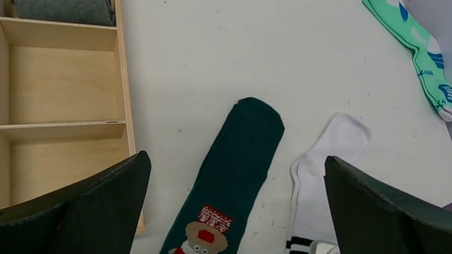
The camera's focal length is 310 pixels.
In the camera image, which way does the gripper travel when it goes straight from the dark green sock at (199, 248) over to the white sock at (345, 138): left or right? right
If the dark green sock at (199, 248) were pushed straight toward the white sock at (345, 138), which way would it move from the camera's view, right or left? right
